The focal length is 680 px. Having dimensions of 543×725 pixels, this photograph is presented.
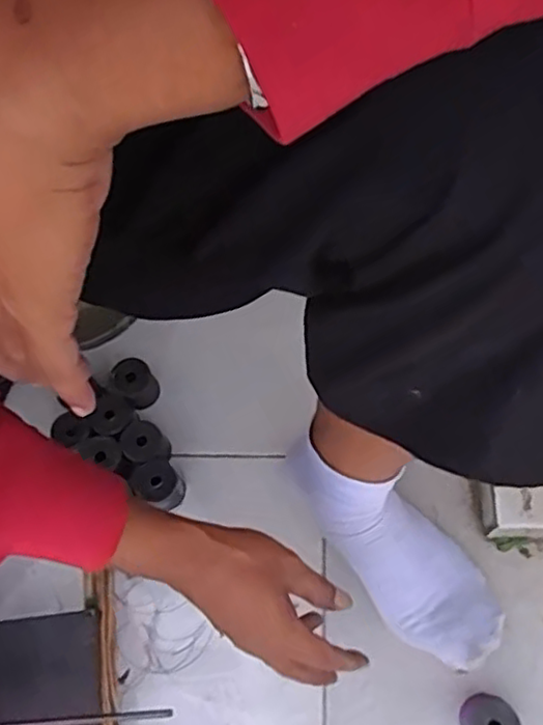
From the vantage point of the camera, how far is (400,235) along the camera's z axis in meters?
0.32

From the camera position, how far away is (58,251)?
0.24 meters

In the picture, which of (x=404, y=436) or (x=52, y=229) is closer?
(x=52, y=229)

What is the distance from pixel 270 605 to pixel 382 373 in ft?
0.62

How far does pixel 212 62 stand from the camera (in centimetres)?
20.8

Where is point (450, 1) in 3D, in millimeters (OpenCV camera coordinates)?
(52, -106, 202)

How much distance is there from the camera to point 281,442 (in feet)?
2.38

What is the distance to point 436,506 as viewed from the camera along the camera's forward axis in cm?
69.5

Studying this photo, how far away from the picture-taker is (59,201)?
228 millimetres

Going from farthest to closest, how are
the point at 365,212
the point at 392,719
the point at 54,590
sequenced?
the point at 54,590, the point at 392,719, the point at 365,212

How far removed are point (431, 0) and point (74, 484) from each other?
340mm

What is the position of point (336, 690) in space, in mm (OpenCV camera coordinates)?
(61, 311, 642)

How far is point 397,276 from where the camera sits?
1.090ft

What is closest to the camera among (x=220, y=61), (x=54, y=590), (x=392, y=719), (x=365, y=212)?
(x=220, y=61)

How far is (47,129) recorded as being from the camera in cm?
20.6

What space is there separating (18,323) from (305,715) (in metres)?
0.53

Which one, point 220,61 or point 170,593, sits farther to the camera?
point 170,593

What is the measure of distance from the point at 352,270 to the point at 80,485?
224 mm

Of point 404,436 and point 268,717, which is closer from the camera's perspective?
point 404,436

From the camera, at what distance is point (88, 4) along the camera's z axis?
7.69 inches

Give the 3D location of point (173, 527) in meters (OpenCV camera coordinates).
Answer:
(-0.066, 0.111, 0.457)

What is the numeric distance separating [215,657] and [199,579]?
0.24 m

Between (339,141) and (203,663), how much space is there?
532 millimetres
